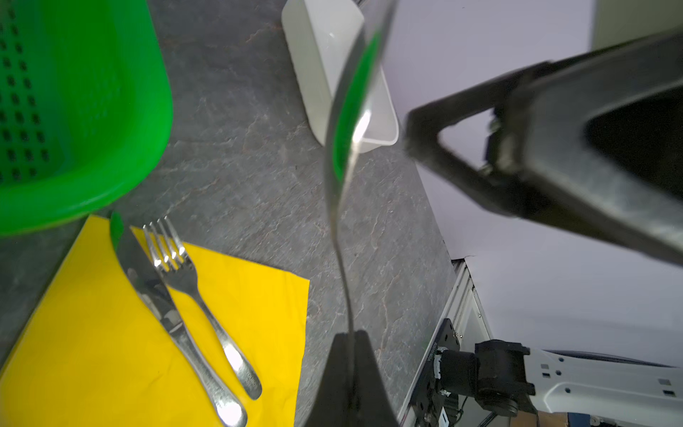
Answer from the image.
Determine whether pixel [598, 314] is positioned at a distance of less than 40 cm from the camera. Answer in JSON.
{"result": false}
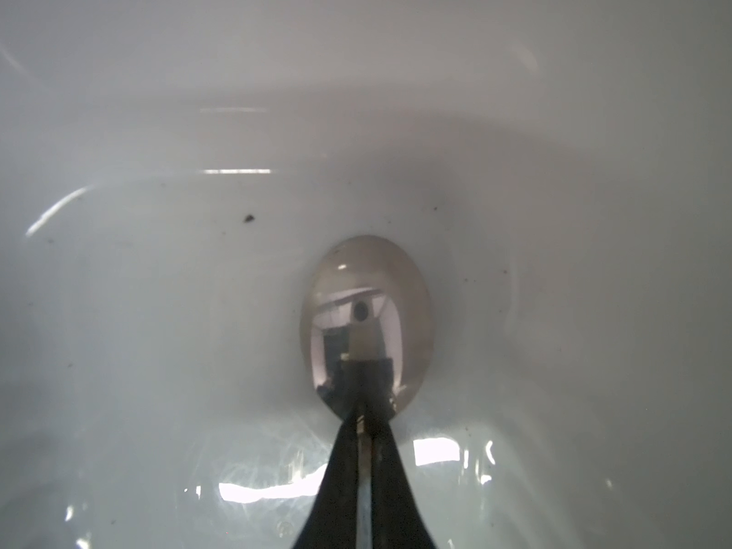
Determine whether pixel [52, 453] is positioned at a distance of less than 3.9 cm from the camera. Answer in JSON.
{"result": false}
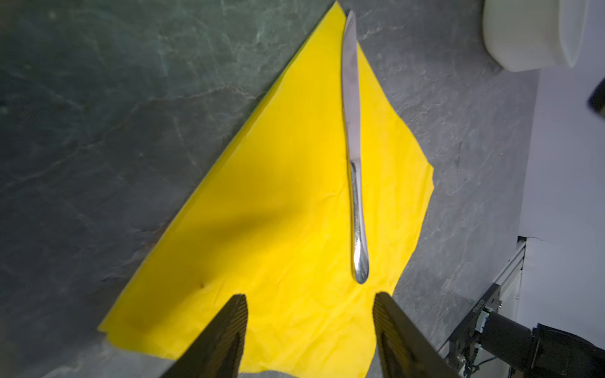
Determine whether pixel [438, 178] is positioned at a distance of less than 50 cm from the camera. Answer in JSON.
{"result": true}
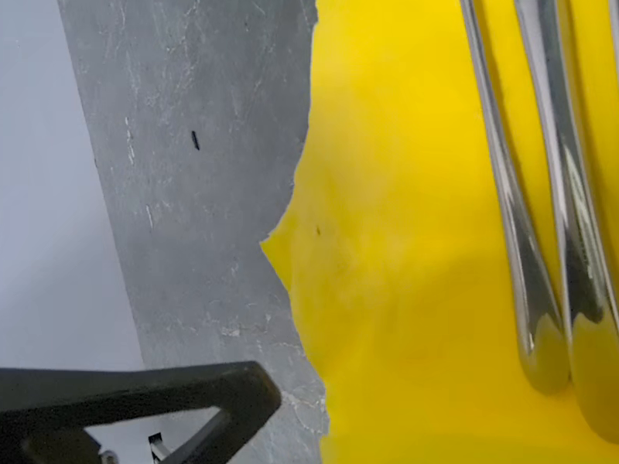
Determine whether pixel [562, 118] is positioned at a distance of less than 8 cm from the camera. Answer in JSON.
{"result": false}
